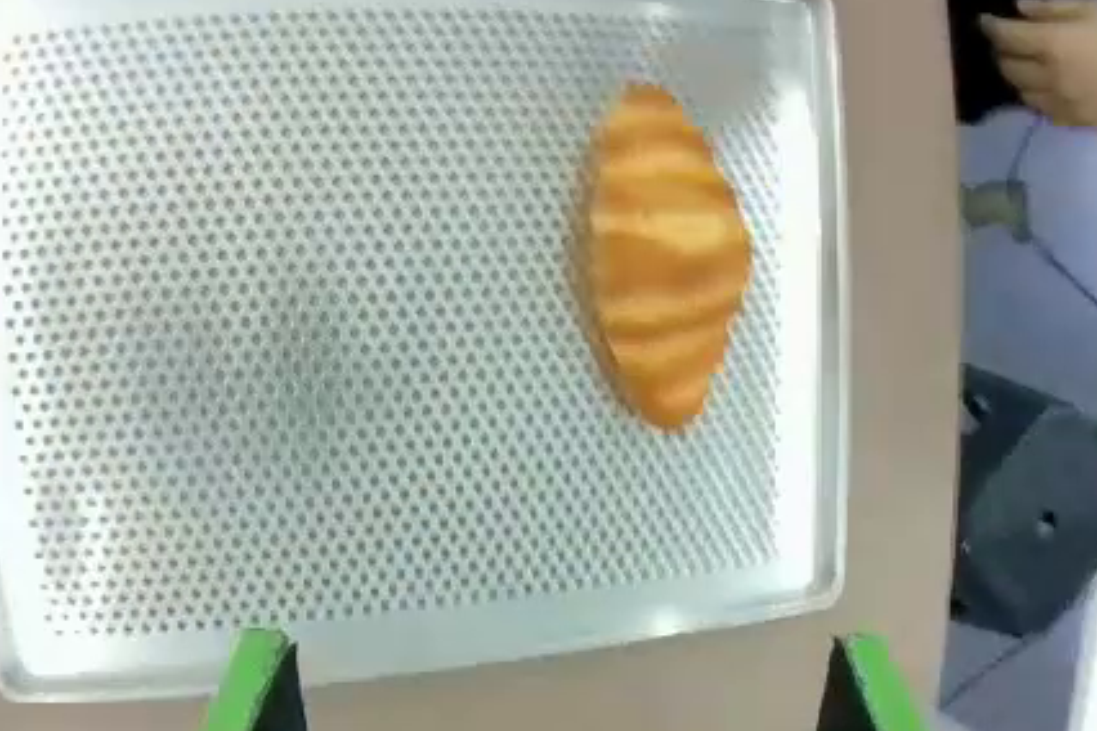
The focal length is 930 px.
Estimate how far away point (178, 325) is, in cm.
35.8
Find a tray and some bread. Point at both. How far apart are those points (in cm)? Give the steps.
Tray: pixel (253, 274), depth ≈ 36.4 cm
Bread: pixel (665, 250), depth ≈ 36.3 cm
Offset in the image plane ≈ 16.6 cm
Depth offset = 36.4 − 36.3 = 0.1 cm
Straight-line distance = √(offset in the image plane² + depth offset²) = √(16.6² + 0.1²) = 16.6 cm
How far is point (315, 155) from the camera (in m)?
0.365
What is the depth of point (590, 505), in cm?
41.6
